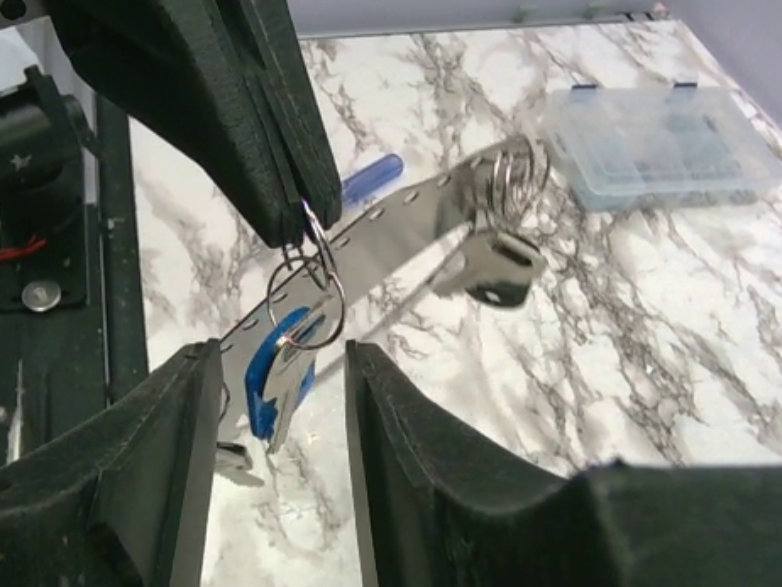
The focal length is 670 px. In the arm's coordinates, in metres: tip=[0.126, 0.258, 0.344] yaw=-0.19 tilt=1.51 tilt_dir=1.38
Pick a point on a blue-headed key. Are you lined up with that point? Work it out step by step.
Blue-headed key: at (269, 378)
Going straight down, the gripper lands at: (279, 366)
Gap right in the image ≈ -0.001 m
Gap up in the image ≈ 0.001 m
Image right, in the arm's axes = (cos(yaw), sin(yaw)) = (cos(-0.19), sin(-0.19)) = (0.982, -0.189)
Image up, in the arm's axes = (-sin(yaw), cos(yaw)) = (0.189, 0.982)
Move = gap right × image right + gap up × image up = -0.001 × (0.982, -0.189) + 0.001 × (0.189, 0.982) = (-0.001, 0.001) m
Target = tip + move = (0.126, 0.258) + (-0.001, 0.001) = (0.125, 0.259) m
Distance to move = √((-0.001)² + 0.001²) = 0.001 m
Lined up (within 0.02 m)? 0.001 < 0.02, so yes
